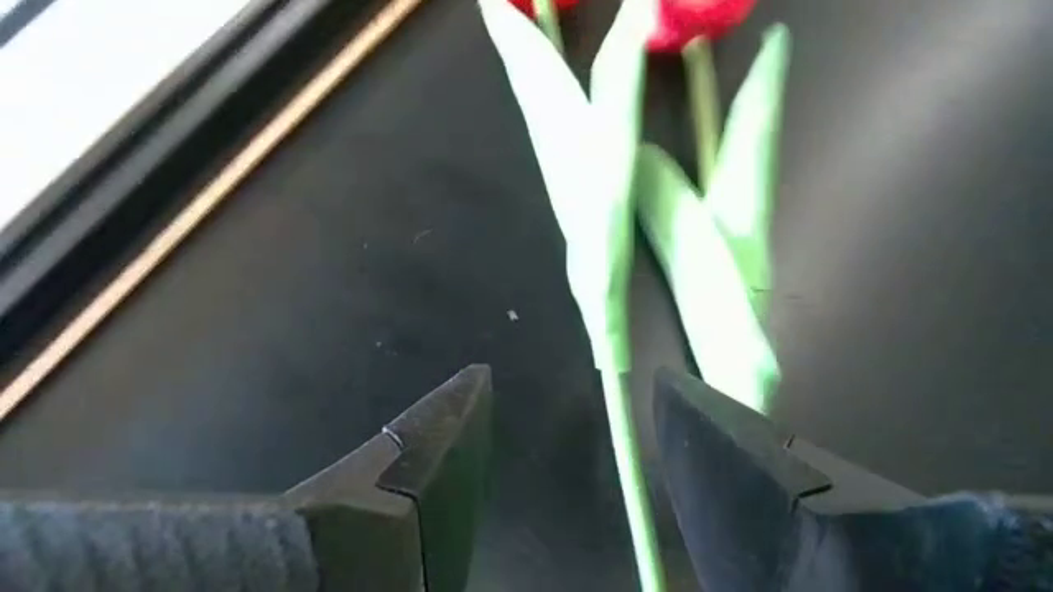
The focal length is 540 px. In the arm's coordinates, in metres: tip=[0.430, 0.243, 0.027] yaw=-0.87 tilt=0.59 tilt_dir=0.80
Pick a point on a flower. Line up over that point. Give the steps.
Flower: pixel (685, 25)
Spot straight below the gripper: (577, 400)
Gap right in the picture ≈ 0.030 m
Gap up in the picture ≈ 0.094 m
Picture right, in the arm's axes = (cos(yaw), sin(yaw)) = (cos(-0.87), sin(-0.87)) = (0.645, -0.764)
Picture up, in the arm's axes = (-sin(yaw), cos(yaw)) = (0.764, 0.645)
Move = gap right × picture right + gap up × picture up = 0.030 × (0.645, -0.764) + 0.094 × (0.764, 0.645) = (0.091, 0.038) m
New position = tip + move = (0.430, 0.243) + (0.091, 0.038) = (0.521, 0.281) m
Distance to move = √(0.091² + 0.038²) = 0.099 m
Lined up to begin with (within 0.02 m)? 0.099 ≥ 0.02, so no
